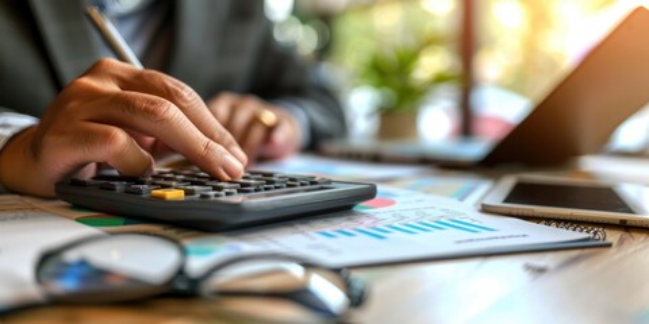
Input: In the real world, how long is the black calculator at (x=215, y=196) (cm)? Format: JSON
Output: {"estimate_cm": 16.0}
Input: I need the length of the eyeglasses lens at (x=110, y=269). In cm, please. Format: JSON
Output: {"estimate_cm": 5.8}
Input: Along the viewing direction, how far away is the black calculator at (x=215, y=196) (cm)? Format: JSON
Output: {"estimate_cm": 47.0}
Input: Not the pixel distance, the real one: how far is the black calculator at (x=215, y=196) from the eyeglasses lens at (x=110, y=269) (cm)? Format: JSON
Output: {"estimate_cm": 9.0}
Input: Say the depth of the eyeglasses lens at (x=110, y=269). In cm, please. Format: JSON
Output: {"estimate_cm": 39.1}
